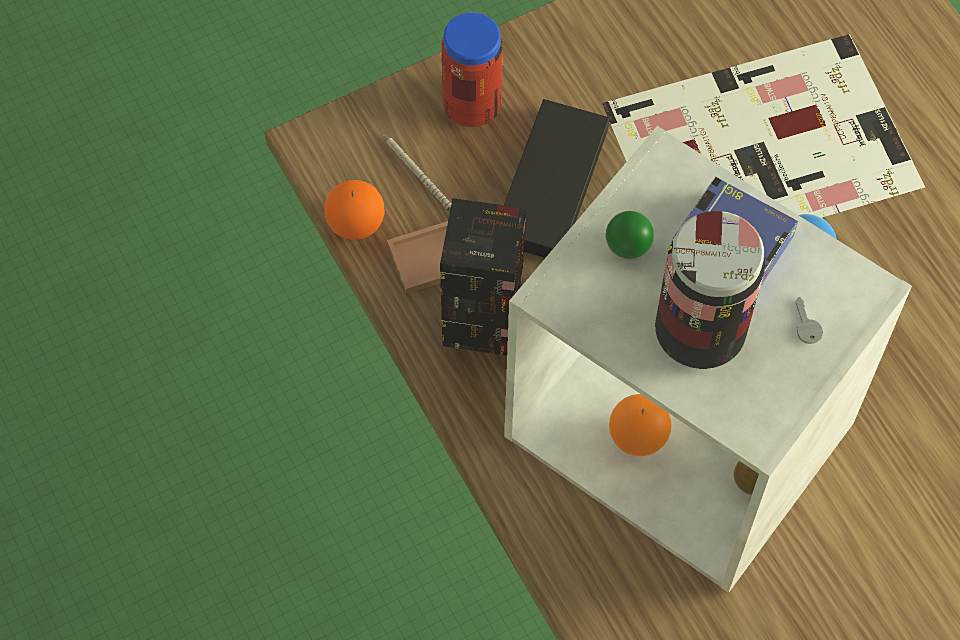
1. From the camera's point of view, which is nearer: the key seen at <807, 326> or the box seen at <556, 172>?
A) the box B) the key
B
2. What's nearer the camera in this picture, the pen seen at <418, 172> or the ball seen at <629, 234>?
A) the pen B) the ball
B
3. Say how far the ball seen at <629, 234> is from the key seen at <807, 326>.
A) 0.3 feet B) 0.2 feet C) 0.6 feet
C
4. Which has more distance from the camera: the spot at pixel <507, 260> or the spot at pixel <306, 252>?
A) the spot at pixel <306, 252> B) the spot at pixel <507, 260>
A
